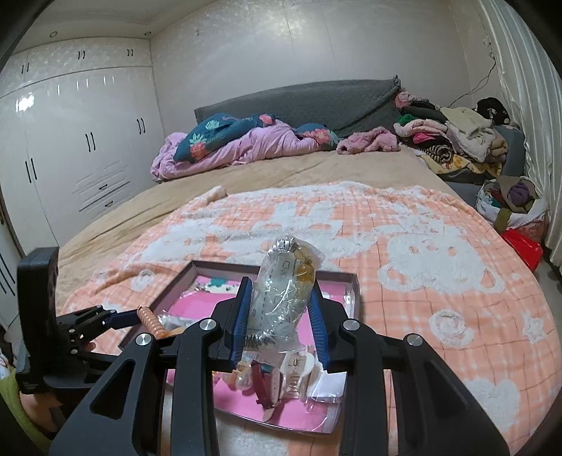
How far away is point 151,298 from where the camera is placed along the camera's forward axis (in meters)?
0.36

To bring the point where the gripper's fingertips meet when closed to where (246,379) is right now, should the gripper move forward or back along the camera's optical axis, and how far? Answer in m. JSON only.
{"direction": "forward", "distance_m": 0.064}

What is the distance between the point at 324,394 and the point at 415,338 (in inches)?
6.30

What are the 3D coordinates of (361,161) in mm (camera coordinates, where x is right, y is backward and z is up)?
(439, -1050, 367)

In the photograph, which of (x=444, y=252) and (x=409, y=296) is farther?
(x=444, y=252)

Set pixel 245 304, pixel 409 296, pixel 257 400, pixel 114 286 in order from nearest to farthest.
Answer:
pixel 245 304 → pixel 257 400 → pixel 409 296 → pixel 114 286

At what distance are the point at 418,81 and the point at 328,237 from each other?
2.10 meters

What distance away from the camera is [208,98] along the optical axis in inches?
82.69

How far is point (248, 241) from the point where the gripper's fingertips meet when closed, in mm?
378

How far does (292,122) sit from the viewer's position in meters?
1.83

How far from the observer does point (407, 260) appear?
1.137 feet

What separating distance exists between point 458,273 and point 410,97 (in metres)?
1.79

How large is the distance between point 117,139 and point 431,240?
2.84 metres

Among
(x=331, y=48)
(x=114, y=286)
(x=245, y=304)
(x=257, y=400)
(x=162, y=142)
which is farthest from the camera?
(x=162, y=142)

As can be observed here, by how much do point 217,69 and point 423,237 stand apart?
2601 millimetres

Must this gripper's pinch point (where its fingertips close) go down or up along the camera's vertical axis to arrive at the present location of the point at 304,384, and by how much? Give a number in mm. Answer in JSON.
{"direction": "down", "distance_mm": 121}

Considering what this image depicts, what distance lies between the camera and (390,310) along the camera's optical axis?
0.855ft

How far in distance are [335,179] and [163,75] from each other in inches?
112.71

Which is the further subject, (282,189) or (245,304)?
(282,189)

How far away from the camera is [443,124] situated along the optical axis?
42.95 inches

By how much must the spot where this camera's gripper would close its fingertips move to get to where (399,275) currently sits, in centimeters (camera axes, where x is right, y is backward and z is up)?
(20.3, -19.0, -3.9)

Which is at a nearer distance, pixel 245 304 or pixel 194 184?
pixel 245 304

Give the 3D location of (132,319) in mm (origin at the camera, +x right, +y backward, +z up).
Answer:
(-162, -182, -98)

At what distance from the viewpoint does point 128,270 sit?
1.404ft

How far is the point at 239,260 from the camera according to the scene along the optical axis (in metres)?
0.44

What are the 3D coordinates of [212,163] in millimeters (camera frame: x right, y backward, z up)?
(-490, -1474, 491)

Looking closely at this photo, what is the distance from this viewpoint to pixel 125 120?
185.3 cm
